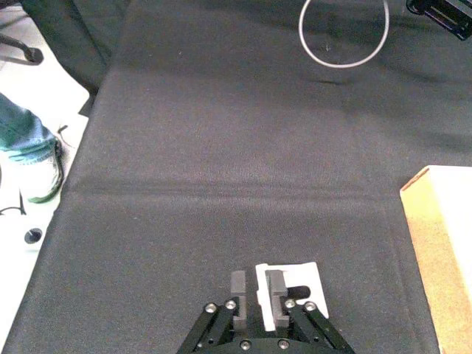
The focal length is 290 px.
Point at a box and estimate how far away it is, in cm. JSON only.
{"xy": [442, 244], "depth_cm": 19.2}
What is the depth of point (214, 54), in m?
0.31
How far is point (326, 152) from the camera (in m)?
0.26
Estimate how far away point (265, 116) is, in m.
0.27
